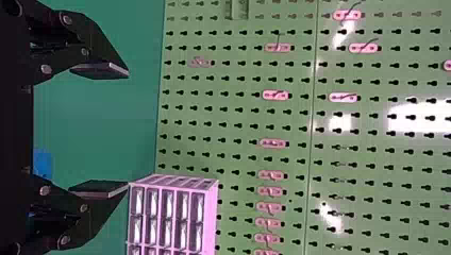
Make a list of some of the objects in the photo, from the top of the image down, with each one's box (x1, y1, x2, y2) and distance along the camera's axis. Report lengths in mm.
1. green pegboard: [156, 0, 451, 255]; 689 mm
2. pink pegboard hook: [333, 10, 363, 21]; 683 mm
3. pink pegboard hook: [265, 42, 291, 53]; 713 mm
4. pink pegboard hook: [349, 42, 379, 54]; 670 mm
5. pink pegboard hook: [188, 56, 212, 68]; 750 mm
6. pink pegboard hook: [444, 60, 451, 71]; 637 mm
7. pink pegboard hook: [263, 90, 289, 101]; 711 mm
8. pink pegboard hook: [329, 92, 358, 103]; 684 mm
9. pink pegboard hook: [260, 138, 288, 149]; 714 mm
10. pink pegboard hook: [258, 170, 285, 181]; 712 mm
11. pink drawer cabinet: [127, 174, 218, 255]; 595 mm
12. pink pegboard hook: [257, 186, 283, 198]; 709 mm
13. pink pegboard hook: [256, 202, 283, 216]; 709 mm
14. pink pegboard hook: [255, 218, 282, 230]; 710 mm
15. pink pegboard hook: [254, 233, 281, 246]; 710 mm

